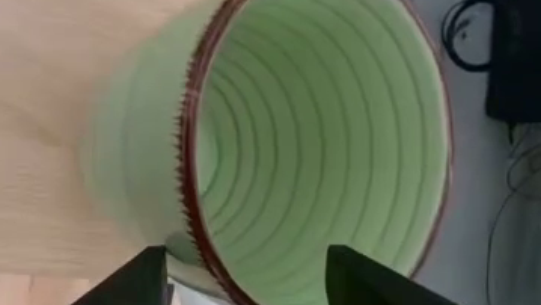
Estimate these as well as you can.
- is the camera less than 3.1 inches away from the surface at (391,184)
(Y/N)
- N.
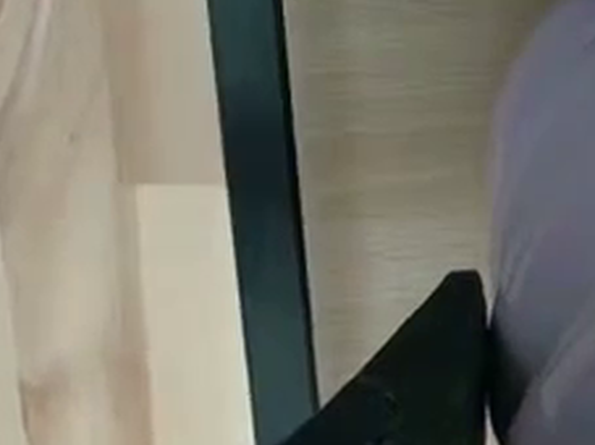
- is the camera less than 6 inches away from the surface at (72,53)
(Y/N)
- N.
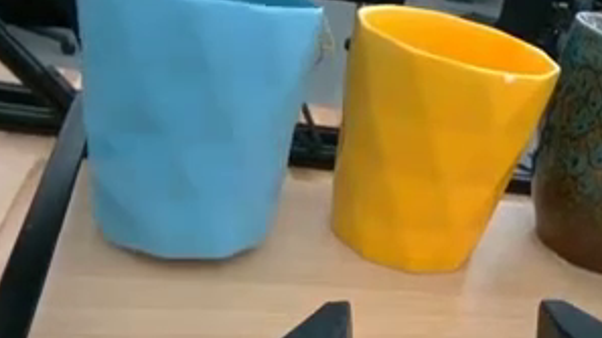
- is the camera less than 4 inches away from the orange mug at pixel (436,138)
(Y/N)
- N.
